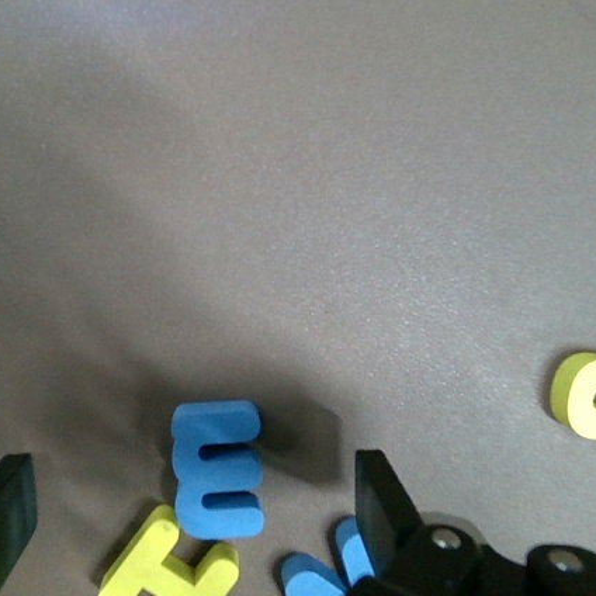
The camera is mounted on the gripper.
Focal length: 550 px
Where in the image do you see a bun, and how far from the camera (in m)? I can't tell, because I don't see any bun.
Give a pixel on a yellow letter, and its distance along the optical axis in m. column 169, row 565, 0.150 meters
